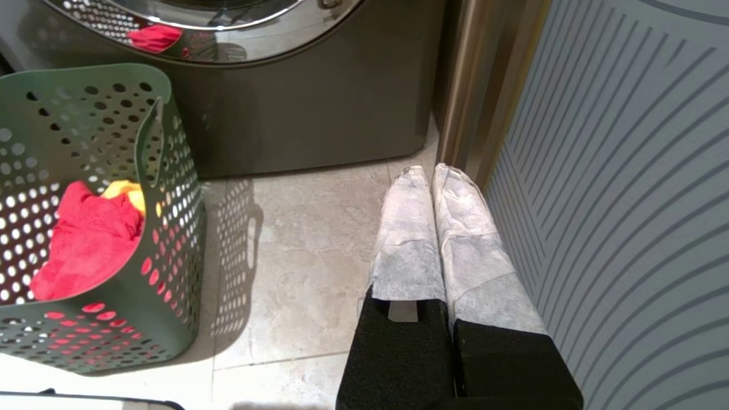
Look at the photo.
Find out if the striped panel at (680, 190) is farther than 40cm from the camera no
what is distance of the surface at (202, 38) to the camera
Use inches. 25.9in
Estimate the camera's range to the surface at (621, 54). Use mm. 232mm
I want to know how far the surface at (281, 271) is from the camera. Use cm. 81.5cm
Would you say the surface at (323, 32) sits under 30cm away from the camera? no
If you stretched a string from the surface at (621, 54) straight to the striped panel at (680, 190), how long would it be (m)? 0.081m
